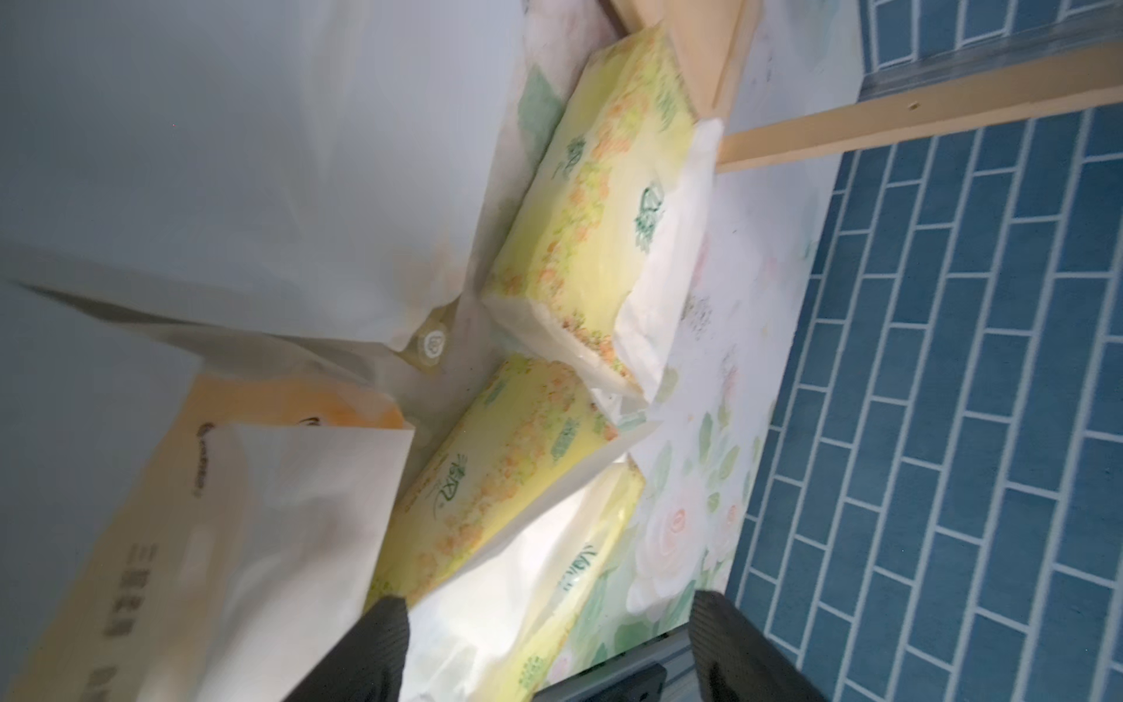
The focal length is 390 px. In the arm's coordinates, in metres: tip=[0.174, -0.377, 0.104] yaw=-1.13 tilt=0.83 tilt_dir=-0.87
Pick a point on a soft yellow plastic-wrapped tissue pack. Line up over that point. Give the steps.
Soft yellow plastic-wrapped tissue pack: pixel (571, 259)
Spot straight below the gripper: (443, 514)
Gap right in the picture ≈ 0.059 m
Gap up in the picture ≈ 0.074 m
Picture right, in the arm's axes = (cos(yaw), sin(yaw)) = (cos(-1.13), sin(-1.13)) = (0.427, -0.904)
Picture up, in the arm's axes = (-sin(yaw), cos(yaw)) = (0.904, 0.427)
Move = gap right * picture right + gap up * picture up = 0.059 * (0.427, -0.904) + 0.074 * (0.904, 0.427) = (0.092, -0.022) m
Target = tip + move = (0.174, -0.377) + (0.092, -0.022) = (0.266, -0.399) m
Distance to move = sqrt(0.092^2 + (-0.022)^2) = 0.095 m
Already lined up (within 0.02 m)? 0.095 >= 0.02, so no
